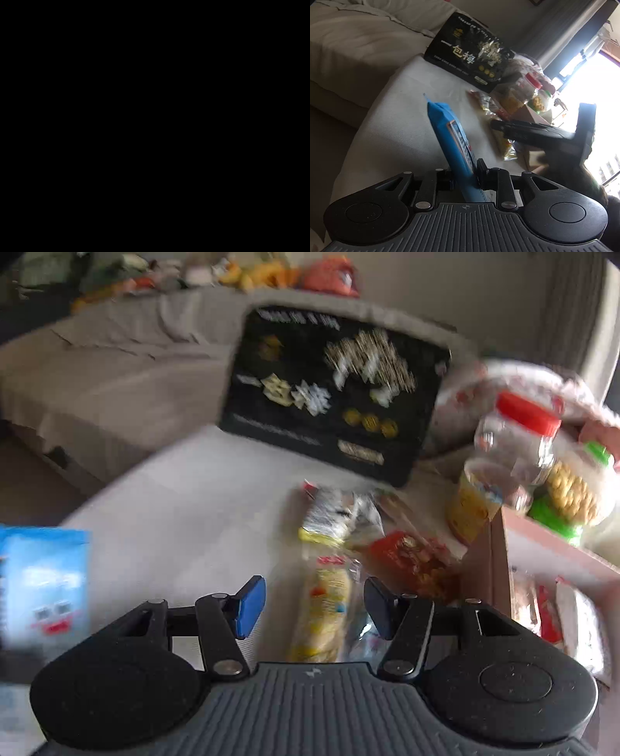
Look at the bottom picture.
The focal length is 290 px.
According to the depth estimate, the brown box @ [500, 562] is 16.2 centimetres from the camera.
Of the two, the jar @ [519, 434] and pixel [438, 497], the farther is pixel [438, 497].
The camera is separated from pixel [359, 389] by 27.9 centimetres.
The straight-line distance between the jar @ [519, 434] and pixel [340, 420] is 18.1 centimetres.
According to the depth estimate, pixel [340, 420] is 29.3 centimetres from the camera.
